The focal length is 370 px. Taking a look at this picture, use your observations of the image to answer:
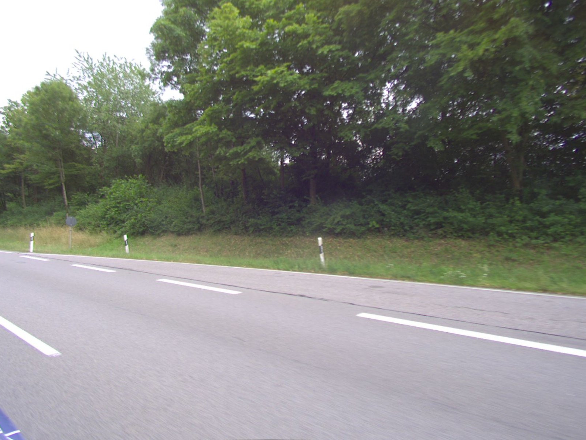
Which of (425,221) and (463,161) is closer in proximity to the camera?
(425,221)

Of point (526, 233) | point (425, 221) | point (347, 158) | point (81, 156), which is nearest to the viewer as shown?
point (526, 233)

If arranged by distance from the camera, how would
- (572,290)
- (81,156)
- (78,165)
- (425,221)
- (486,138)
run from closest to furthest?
(572,290) < (425,221) < (486,138) < (78,165) < (81,156)

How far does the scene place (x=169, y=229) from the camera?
2175 cm

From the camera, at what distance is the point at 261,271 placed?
37.0 ft

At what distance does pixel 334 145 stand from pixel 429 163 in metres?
4.53

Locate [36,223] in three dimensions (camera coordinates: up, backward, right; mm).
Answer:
(-353, -32846, -23942)

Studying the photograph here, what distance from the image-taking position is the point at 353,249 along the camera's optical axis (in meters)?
15.3

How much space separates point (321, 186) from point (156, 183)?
1921 cm

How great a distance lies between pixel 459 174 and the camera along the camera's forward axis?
50.9ft

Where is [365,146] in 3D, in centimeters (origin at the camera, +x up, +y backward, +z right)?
(374, -1937, 376)

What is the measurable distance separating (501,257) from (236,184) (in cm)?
1742

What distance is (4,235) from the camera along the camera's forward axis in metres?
35.4

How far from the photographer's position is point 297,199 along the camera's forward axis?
19.2m

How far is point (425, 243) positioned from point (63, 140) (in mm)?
31783

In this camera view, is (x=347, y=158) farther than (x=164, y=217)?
No

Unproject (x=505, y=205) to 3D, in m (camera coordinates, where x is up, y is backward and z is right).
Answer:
(0.50, -13.68, 7.69)

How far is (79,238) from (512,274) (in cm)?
2547

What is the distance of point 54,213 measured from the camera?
30.6 meters

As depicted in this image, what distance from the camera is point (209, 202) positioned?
897 inches

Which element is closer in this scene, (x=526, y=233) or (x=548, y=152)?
(x=526, y=233)

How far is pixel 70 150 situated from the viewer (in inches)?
1332

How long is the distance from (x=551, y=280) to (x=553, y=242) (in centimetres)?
464
